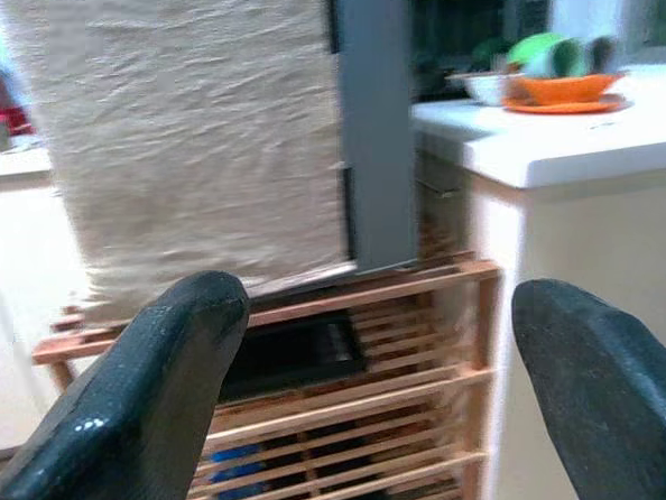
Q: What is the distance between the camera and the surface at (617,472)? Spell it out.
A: Seven centimetres
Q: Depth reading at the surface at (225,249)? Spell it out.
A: Fifty-four centimetres
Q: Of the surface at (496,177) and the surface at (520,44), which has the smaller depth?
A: The surface at (496,177)
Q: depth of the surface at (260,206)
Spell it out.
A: Fifty-three centimetres
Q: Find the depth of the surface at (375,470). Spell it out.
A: Eighty-three centimetres
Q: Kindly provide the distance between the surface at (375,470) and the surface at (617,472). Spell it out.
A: Eighty-five centimetres
